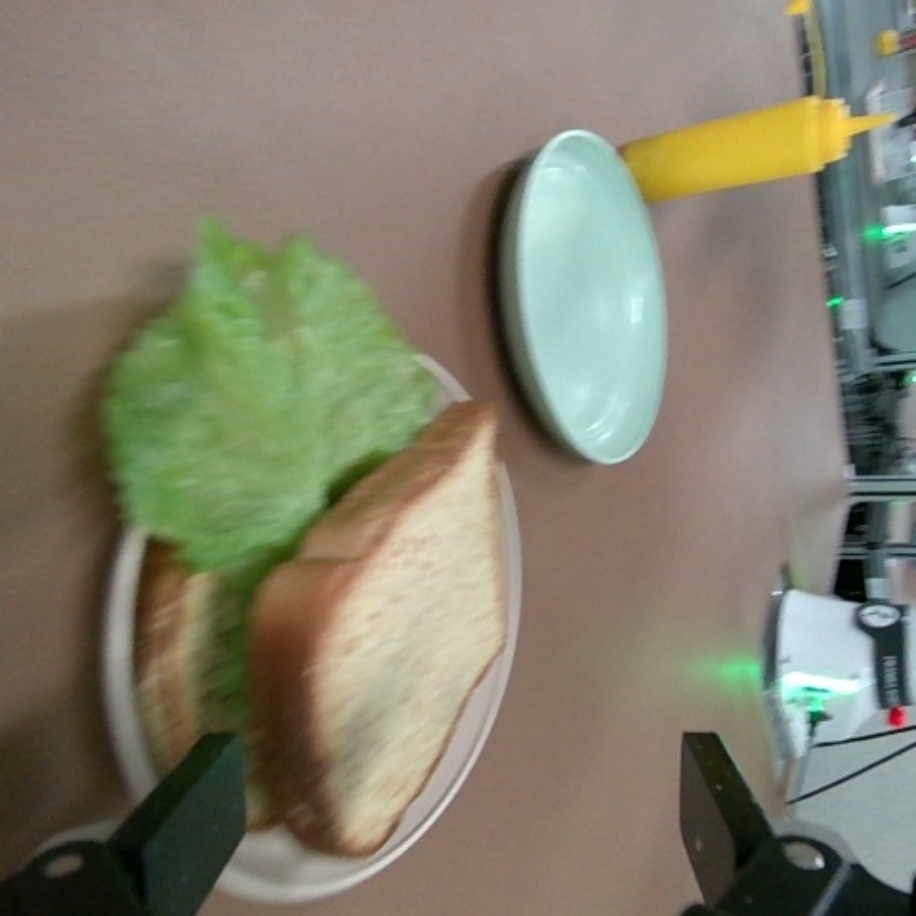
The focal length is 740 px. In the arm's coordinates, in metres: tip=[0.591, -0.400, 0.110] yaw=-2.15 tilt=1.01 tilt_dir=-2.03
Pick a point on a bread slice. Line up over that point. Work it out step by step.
Bread slice: at (380, 628)
Spot straight below the gripper: (293, 707)
Gap right in the picture ≈ 0.033 m
Gap up in the picture ≈ 0.016 m
Picture right, in the arm's axes = (cos(yaw), sin(yaw)) = (cos(-2.15), sin(-2.15)) = (-0.547, -0.837)
Picture up, in the arm's axes = (-sin(yaw), cos(yaw)) = (0.837, -0.547)
Move = gap right · picture right + gap up · picture up = 0.033 · (-0.547, -0.837) + 0.016 · (0.837, -0.547) = (-0.005, -0.036) m
Target = tip + move = (0.591, -0.400) + (-0.005, -0.036) = (0.586, -0.436) m
Distance to move = √((-0.005)² + (-0.036)²) = 0.036 m
Lined up already (within 0.02 m)? 0.036 ≥ 0.02, so no
